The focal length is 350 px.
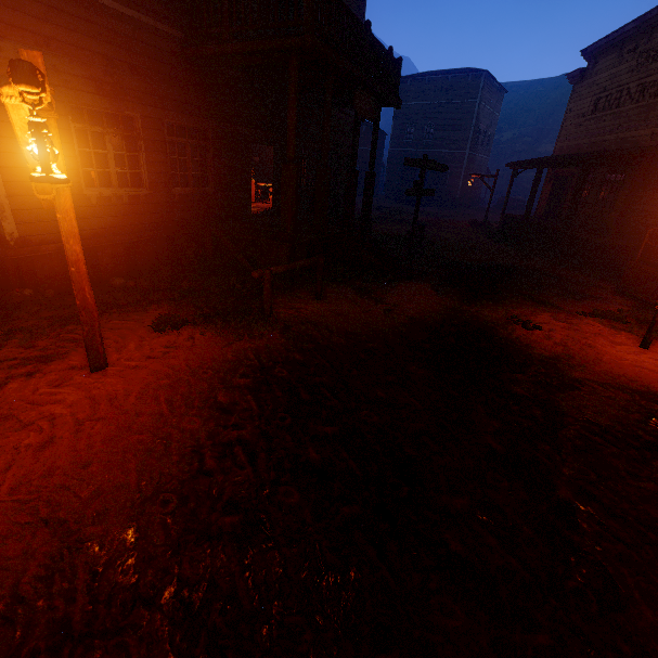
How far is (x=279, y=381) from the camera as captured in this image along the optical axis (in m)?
4.60

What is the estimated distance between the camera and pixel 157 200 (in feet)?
25.7

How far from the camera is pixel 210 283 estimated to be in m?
7.91

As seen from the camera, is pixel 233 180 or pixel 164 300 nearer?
pixel 164 300

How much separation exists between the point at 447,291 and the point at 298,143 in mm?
7726

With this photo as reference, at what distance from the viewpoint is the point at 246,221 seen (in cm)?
1039

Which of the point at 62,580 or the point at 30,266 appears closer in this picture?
the point at 62,580

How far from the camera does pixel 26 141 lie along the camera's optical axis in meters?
2.84

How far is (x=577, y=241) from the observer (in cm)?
1328

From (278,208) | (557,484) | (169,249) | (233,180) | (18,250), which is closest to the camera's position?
(557,484)

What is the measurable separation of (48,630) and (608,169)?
20.4m

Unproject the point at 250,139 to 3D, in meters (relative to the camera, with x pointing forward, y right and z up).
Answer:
(9.86, -2.26, 5.48)

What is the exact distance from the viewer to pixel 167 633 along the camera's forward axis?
210cm

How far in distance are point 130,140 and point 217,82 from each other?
2.93 metres

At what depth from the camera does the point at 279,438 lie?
3.65 meters

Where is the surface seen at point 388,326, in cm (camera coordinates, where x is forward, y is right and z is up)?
(652, 111, 5)

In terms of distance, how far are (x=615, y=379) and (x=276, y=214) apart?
1036cm

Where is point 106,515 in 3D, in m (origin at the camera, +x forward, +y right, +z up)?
(2.74, -1.75, -1.46)

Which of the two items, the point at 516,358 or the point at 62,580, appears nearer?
the point at 62,580

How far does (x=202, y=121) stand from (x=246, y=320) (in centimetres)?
569

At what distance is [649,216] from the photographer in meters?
12.4

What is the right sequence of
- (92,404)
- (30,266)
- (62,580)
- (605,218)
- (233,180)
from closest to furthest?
(62,580), (92,404), (30,266), (233,180), (605,218)

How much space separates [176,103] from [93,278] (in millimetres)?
4285
